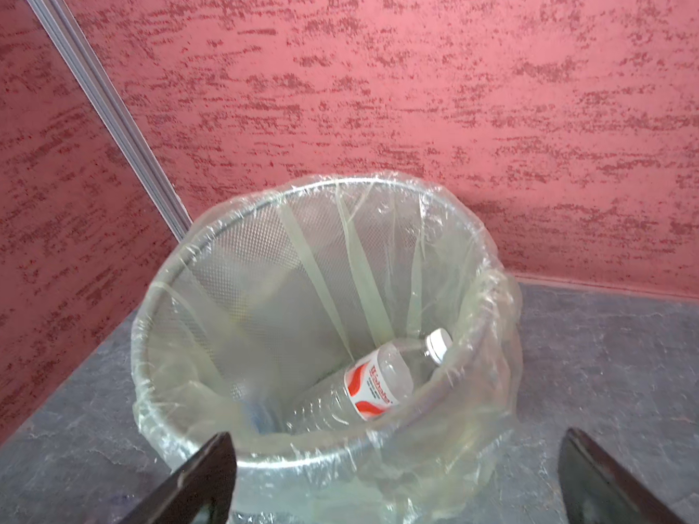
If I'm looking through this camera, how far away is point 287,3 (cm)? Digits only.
45.8

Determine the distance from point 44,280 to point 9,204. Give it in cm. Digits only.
12.6

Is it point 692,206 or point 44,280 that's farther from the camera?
point 44,280

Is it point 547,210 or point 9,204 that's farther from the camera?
point 9,204

